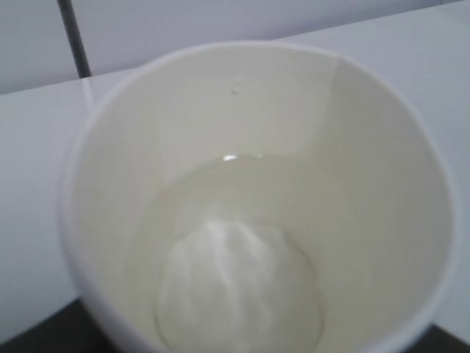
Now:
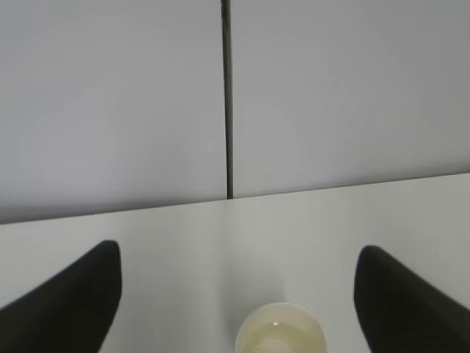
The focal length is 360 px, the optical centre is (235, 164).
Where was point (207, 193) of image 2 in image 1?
[36, 72]
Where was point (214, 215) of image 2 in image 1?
[55, 101]
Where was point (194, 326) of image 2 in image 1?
[12, 286]
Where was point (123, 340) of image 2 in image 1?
out of view
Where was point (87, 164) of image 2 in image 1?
out of view
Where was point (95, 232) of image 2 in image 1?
out of view
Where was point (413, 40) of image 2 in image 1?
out of view
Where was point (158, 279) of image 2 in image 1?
out of view
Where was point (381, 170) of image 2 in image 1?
[315, 13]
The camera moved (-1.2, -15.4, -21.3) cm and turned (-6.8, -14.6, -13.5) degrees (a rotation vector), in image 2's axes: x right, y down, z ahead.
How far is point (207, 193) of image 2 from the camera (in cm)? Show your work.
Same point in image 1: (36, 72)
Lens distortion: small
Without the rotation = (36, 72) rotated by (6.8, 14.6, 13.5) degrees = (166, 4)
Disparity in y = 4 - 193 = -189 px
Pixels from centre = 4 - 164 = -160 px
Depth = (focal length * move down - pixels from centre * move ahead) / disparity = (360 * (-15.4) - (-160) * (-21.3)) / (-189) = (-5544 - 3408) / (-189) = -8952 / (-189) = 47.4 cm
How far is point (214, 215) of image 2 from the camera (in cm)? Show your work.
Same point in image 1: (55, 101)
Lens distortion: small
Without the rotation = (55, 101) rotated by (6.8, 14.6, 13.5) degrees = (177, 35)
Disparity in y = 35 - 215 = -180 px
Pixels from centre = 35 - 164 = -129 px
Depth = (focal length * move down - pixels from centre * move ahead) / disparity = (360 * (-15.4) - (-129) * (-21.3)) / (-180) = (-5544 - 2747.7) / (-180) = -8291.7 / (-180) = 46.1 cm
